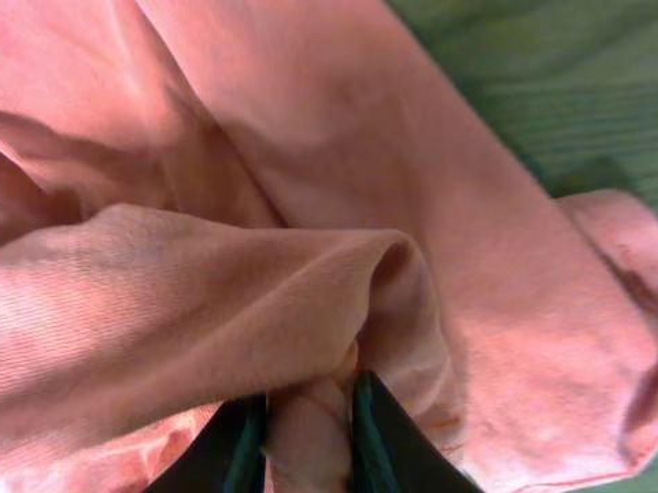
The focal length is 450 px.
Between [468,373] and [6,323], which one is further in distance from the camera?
[468,373]

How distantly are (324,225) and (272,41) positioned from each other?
2.26 inches

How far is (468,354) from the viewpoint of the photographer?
13.4 centimetres

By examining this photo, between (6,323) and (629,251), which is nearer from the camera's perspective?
(6,323)

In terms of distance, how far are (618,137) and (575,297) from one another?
0.055m

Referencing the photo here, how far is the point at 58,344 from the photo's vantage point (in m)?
0.101

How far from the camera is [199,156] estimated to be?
5.30 inches

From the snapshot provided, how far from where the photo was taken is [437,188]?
0.446 feet

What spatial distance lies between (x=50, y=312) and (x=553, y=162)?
0.150 m

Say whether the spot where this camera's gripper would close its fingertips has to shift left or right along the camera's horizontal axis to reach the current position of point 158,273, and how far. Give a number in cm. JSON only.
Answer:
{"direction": "left", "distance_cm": 3.4}

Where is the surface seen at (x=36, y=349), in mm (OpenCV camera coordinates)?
(-70, 25, 102)

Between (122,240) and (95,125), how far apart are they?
2.06 inches

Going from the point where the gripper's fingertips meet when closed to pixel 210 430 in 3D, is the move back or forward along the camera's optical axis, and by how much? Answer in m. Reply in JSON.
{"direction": "back", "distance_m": 0.027}

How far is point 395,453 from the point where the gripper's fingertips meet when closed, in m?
0.036

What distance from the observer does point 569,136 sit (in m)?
0.144

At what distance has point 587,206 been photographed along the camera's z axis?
13.9 centimetres

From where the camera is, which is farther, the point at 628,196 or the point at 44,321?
the point at 628,196

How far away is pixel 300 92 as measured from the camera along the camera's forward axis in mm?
134

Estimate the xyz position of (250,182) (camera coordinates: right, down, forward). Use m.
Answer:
(-0.025, -0.020, 0.137)

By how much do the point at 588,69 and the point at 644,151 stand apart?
0.106 feet

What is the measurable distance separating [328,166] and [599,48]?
0.302 feet

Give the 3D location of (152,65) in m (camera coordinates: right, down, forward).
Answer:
(-0.053, -0.055, 0.130)

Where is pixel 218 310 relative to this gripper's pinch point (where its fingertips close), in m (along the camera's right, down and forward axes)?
(-0.020, -0.020, 0.004)

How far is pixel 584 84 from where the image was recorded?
142 millimetres

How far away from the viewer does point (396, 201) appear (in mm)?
136
